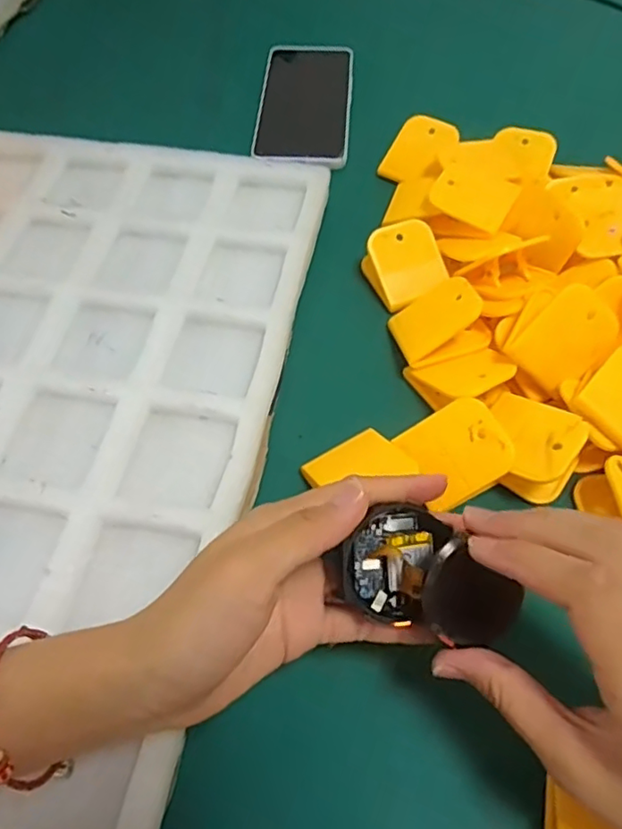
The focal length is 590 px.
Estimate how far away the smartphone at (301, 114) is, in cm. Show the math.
Edges: (301, 46), (301, 161)
Real size across the view ≈ 10.0 cm
Size in pixels = 161 - 46 = 115 px
Distance = focal length · real size / size in pixels = 590 · 10.0 / 115 = 51.3 cm
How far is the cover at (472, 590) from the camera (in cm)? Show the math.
Edges: (433, 558), (511, 626)
Real size across the view ≈ 4.4 cm
Size in pixels = √((511 - 433)² + (626 - 558)²) = 103 px
Distance = focal length · real size / size in pixels = 590 · 4.4 / 103 = 25.2 cm
